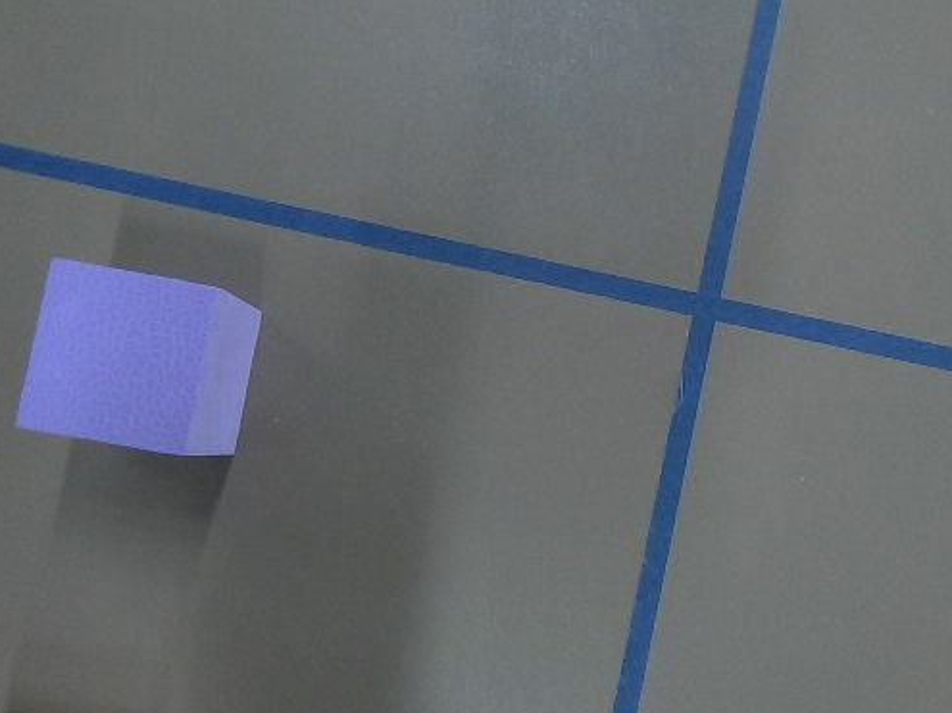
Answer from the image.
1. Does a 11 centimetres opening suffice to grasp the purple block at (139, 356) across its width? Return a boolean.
true
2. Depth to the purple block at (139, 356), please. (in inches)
around 12.3 inches
